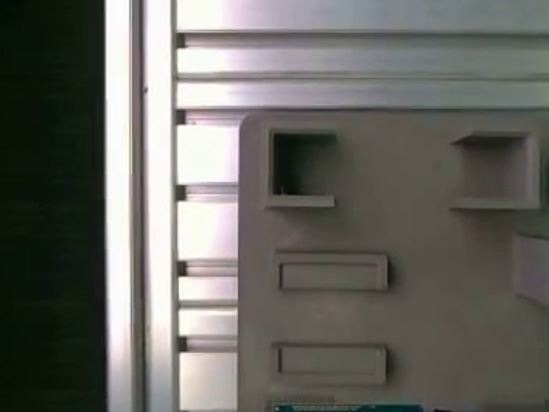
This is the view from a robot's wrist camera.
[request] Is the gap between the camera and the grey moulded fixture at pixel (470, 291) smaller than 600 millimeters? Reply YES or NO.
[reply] YES
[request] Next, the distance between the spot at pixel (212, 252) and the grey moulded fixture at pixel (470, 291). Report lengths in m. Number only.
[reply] 0.137
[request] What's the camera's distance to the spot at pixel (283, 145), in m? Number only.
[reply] 0.312
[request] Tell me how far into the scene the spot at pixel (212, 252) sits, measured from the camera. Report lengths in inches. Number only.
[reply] 13.0
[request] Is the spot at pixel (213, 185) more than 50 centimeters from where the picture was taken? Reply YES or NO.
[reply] NO
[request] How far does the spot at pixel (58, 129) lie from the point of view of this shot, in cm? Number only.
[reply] 119.9
